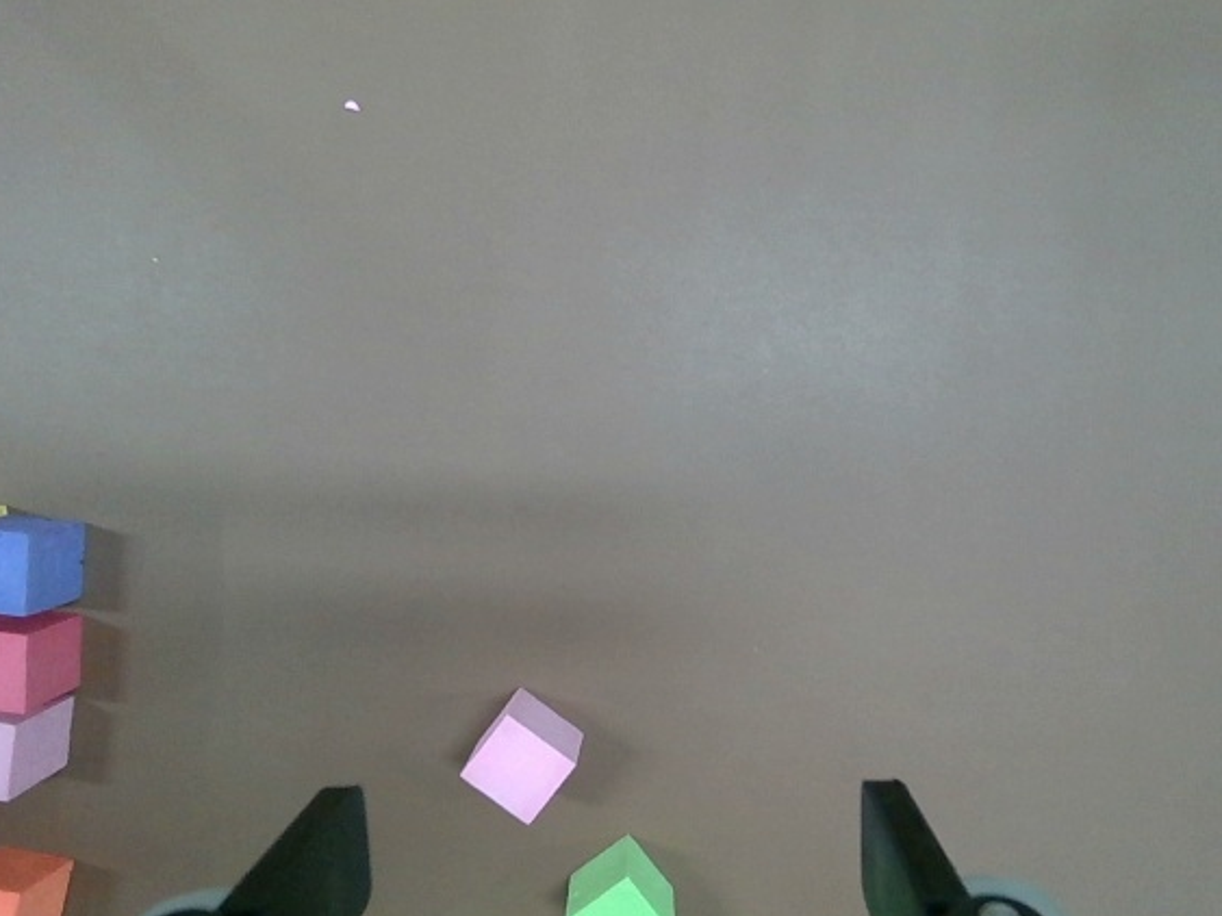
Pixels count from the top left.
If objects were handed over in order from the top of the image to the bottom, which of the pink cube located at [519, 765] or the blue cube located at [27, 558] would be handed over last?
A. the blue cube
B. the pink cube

B

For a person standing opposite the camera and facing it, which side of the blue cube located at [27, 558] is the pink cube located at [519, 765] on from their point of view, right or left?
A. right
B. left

B

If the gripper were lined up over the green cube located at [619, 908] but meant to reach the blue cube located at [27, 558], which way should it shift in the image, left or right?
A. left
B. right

A

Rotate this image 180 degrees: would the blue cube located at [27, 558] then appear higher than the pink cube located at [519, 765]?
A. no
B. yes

A

